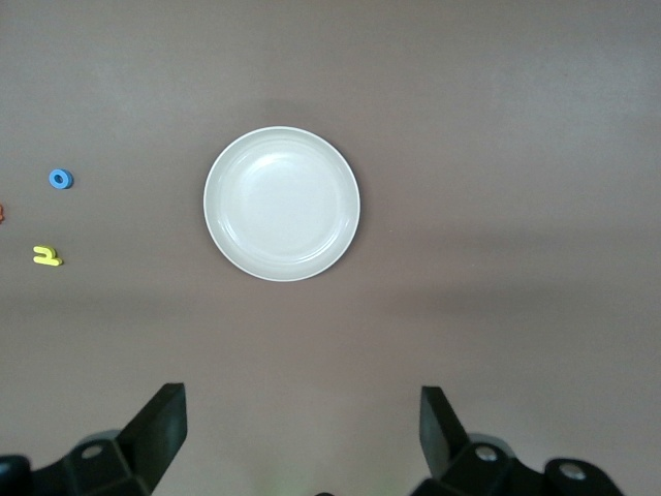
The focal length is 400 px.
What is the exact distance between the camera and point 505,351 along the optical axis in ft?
1.925

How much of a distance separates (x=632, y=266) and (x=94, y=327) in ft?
2.536

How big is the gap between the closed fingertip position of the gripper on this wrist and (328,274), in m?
0.394

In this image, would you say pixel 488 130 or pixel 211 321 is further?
pixel 211 321

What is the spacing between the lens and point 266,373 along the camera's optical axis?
595 millimetres

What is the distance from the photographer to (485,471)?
0.097 metres

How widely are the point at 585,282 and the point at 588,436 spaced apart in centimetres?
25.8

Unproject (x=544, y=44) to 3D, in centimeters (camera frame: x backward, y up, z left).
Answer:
(-48.8, 25.3, -26.1)

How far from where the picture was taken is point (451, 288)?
0.563 meters

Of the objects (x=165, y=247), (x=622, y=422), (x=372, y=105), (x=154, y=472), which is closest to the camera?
(x=154, y=472)

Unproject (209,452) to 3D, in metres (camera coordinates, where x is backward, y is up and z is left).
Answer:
(-0.629, -0.321, 0.197)

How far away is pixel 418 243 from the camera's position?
0.547 metres

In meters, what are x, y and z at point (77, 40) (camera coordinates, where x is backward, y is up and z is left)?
(-0.485, 0.256, 0.313)

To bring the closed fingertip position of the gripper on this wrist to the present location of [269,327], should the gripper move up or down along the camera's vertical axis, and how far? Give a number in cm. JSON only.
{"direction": "down", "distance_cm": 5.2}

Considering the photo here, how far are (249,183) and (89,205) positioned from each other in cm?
22.1

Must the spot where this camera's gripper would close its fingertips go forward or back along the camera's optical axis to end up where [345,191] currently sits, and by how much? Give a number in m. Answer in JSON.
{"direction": "forward", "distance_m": 0.351}

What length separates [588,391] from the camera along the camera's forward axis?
603 mm

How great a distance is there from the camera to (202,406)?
60.9 cm

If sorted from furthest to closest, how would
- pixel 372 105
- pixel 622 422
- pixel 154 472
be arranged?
pixel 622 422 > pixel 372 105 > pixel 154 472

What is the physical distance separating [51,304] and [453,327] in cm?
58.0

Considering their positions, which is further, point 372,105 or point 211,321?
point 211,321

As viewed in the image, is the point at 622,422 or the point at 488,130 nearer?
the point at 488,130

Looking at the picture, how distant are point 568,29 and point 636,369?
0.492m

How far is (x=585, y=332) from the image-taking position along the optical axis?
1.902 feet

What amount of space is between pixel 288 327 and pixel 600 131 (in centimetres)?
49.2

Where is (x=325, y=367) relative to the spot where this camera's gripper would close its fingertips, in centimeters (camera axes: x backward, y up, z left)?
(-42.9, -11.5, 0.0)

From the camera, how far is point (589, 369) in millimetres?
594
